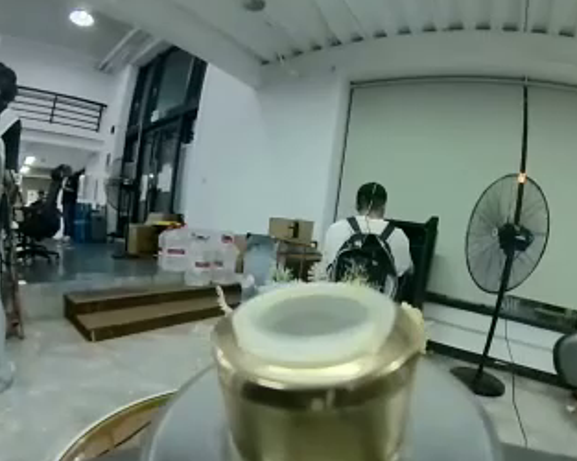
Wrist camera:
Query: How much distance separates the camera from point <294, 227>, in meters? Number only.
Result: 2.882
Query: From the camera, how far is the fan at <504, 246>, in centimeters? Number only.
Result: 152.0
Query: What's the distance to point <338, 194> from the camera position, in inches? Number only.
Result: 117.0
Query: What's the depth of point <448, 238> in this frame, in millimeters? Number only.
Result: 2275
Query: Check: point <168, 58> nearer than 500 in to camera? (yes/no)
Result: yes
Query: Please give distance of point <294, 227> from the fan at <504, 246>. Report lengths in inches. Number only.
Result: 74.9
